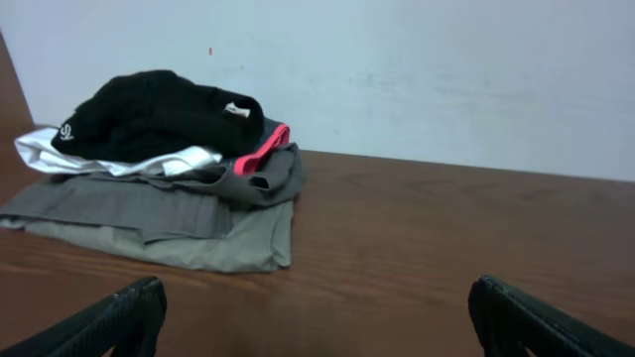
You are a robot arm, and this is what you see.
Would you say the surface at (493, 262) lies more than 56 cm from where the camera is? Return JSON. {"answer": false}
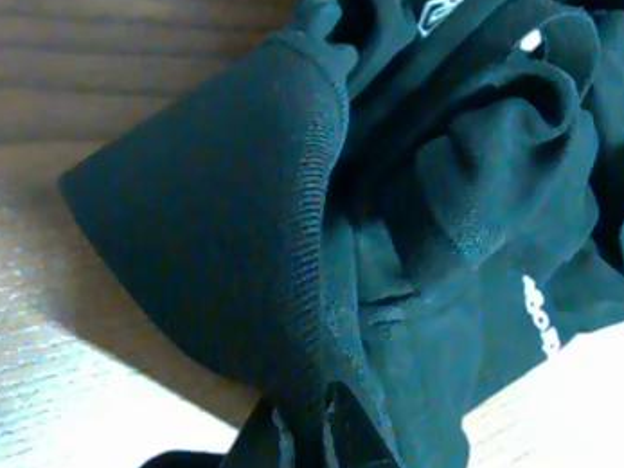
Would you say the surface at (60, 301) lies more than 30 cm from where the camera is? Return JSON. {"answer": false}
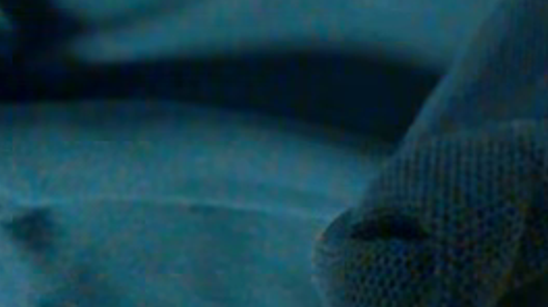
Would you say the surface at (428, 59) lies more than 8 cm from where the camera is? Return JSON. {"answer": true}
